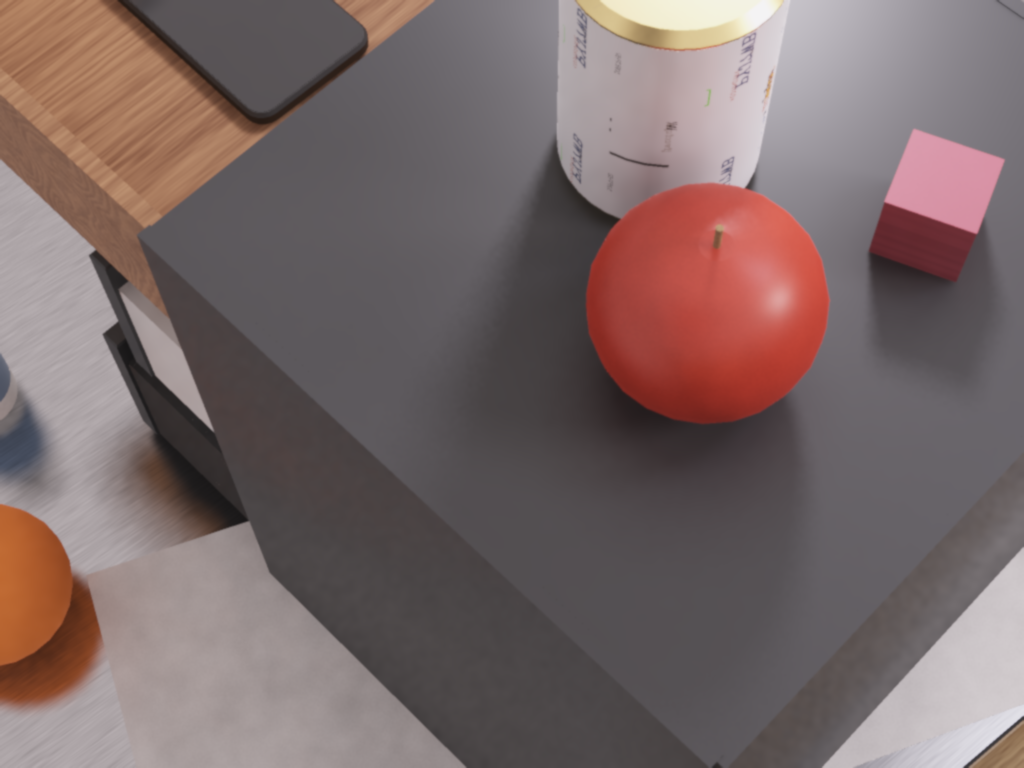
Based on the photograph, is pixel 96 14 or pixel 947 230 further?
pixel 96 14

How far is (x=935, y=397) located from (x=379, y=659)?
36.4 cm

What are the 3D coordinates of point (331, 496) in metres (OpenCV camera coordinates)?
(-0.071, 0.044, 0.679)

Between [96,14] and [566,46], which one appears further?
[96,14]

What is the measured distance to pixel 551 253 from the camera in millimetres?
619

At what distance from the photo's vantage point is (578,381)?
23.45 inches

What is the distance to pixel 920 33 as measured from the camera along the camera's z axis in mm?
661

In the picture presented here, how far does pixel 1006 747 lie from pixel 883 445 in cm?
135.4

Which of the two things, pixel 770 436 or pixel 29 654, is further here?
pixel 29 654

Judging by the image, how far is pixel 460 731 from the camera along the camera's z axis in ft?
2.70

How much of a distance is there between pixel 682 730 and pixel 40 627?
1.452ft

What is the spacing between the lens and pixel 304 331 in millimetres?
606

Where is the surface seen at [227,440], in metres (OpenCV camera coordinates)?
(-0.126, 0.025, 0.763)

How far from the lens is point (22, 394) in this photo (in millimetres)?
984

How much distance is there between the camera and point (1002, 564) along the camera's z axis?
0.90m

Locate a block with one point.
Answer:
[935, 205]

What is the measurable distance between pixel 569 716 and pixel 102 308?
1.601 ft

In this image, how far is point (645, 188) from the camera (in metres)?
0.60
